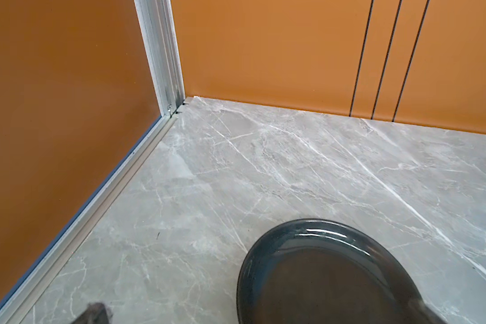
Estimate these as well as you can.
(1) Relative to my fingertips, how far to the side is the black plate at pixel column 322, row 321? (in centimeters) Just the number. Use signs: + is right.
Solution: +5.4
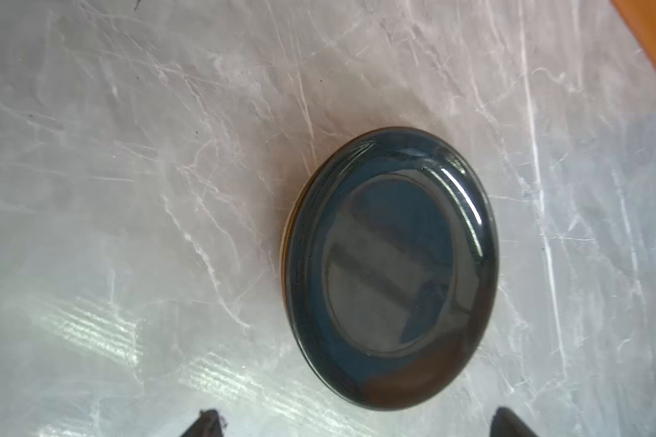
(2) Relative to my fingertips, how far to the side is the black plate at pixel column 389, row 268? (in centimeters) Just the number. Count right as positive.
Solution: +2.1
